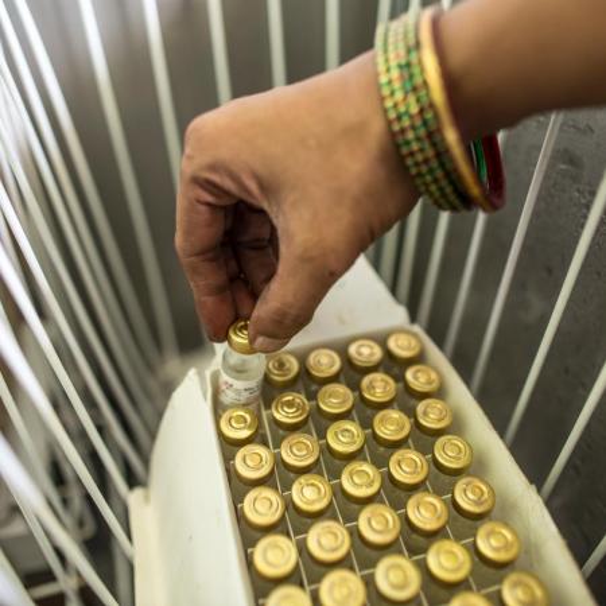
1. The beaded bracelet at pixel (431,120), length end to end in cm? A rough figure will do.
5 centimetres
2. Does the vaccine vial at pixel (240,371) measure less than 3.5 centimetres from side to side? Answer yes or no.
Yes
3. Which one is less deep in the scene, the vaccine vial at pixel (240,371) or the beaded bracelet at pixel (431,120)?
The beaded bracelet
